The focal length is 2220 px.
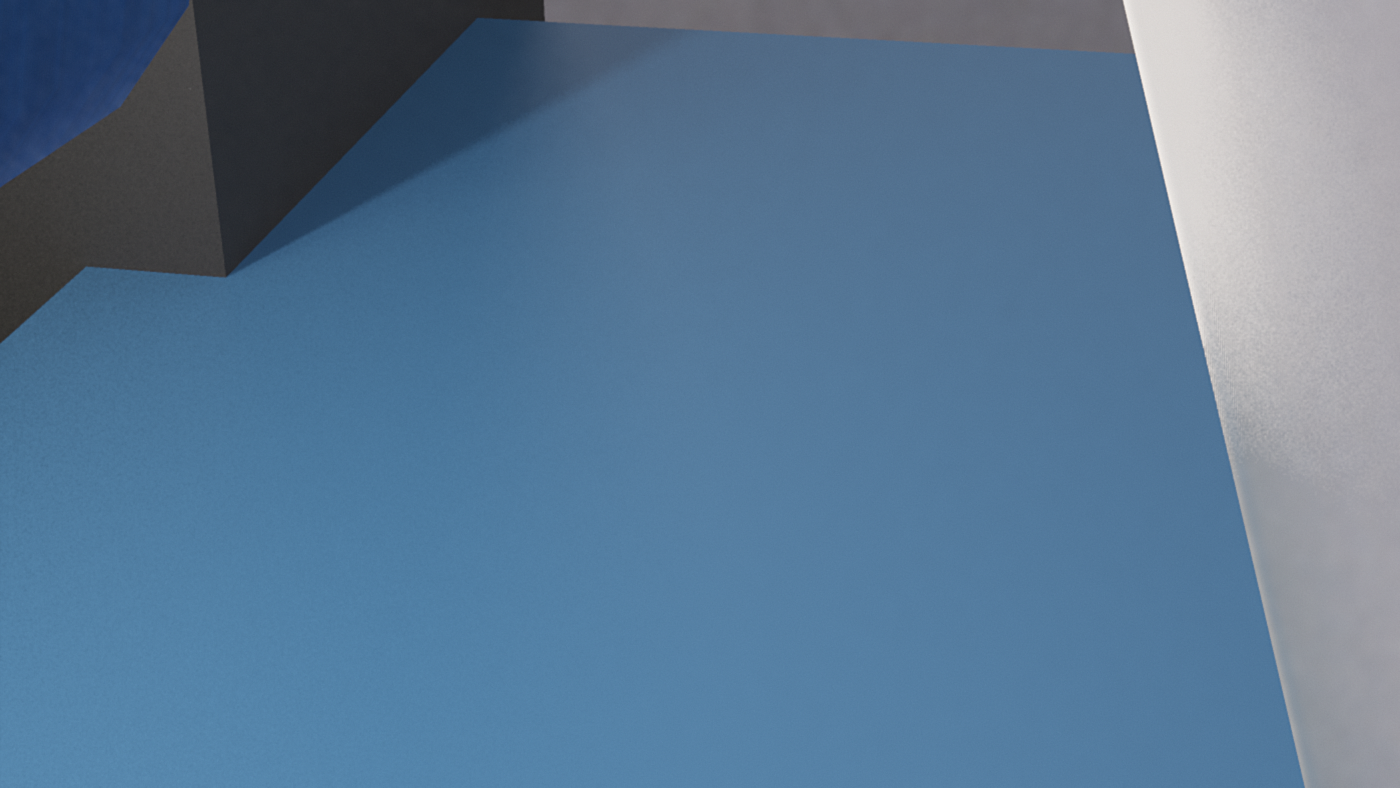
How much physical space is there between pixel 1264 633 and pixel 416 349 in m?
0.401

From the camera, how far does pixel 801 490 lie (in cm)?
87.5

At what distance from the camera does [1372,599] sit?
29.3cm

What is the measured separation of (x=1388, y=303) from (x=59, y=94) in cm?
15.8

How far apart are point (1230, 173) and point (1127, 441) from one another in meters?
0.641

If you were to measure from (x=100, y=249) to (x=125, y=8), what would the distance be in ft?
2.798

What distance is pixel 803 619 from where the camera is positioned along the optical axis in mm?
793

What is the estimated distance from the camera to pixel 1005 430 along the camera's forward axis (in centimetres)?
91.7

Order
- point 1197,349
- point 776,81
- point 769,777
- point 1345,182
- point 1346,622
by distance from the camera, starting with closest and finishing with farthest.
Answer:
point 1345,182 < point 1346,622 < point 769,777 < point 1197,349 < point 776,81

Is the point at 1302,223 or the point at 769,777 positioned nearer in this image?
the point at 1302,223

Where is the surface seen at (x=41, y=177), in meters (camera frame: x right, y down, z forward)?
(-0.314, -0.103, 1.059)

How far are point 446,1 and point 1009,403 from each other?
1.832 ft

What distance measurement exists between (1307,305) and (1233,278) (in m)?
0.012

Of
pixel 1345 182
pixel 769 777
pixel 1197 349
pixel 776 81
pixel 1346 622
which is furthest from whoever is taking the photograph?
pixel 776 81

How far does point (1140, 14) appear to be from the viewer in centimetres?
28.3

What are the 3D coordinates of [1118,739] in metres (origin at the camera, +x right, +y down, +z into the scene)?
(0.137, 0.113, 0.727)

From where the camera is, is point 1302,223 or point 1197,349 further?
point 1197,349

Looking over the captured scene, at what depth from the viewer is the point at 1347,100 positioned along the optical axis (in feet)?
0.860

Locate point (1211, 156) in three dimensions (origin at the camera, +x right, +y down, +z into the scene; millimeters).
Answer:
(64, -30, 279)

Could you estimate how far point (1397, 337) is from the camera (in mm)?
273

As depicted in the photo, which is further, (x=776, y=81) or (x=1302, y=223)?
(x=776, y=81)

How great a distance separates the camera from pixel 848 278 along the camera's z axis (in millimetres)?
1053

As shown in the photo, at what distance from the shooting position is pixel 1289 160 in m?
0.270
